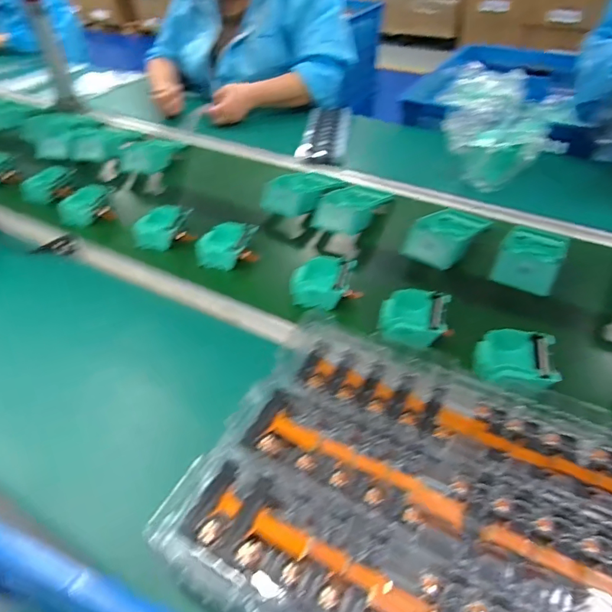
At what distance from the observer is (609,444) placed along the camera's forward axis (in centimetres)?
40.3

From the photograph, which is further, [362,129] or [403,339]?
[362,129]

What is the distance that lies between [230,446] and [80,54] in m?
2.13

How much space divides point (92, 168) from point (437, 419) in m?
1.02

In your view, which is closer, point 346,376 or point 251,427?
point 251,427

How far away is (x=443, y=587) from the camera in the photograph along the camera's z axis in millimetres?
329

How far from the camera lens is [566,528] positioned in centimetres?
35.8

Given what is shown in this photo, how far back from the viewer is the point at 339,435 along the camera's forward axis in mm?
423

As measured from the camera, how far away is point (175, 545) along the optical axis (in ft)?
1.14

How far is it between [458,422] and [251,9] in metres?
1.25

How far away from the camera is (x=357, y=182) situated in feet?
3.20

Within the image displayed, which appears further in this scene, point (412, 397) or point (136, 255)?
point (136, 255)

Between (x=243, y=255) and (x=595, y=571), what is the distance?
582 millimetres

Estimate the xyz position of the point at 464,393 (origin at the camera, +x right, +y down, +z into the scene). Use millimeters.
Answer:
(157, 87, 450)

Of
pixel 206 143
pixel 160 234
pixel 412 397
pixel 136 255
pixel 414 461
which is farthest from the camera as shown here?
pixel 206 143

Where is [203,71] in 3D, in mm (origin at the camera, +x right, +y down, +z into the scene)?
(-294, -673, 1302)

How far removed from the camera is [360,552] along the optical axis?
0.35 meters

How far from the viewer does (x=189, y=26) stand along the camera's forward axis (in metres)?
1.32

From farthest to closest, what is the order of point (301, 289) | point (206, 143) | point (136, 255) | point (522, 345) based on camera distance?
point (206, 143) → point (136, 255) → point (301, 289) → point (522, 345)

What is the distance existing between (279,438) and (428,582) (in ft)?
0.54

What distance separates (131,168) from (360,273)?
0.58 meters

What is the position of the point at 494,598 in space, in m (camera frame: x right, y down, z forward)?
(0.131, 0.203, 0.316)

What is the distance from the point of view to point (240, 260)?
740 mm
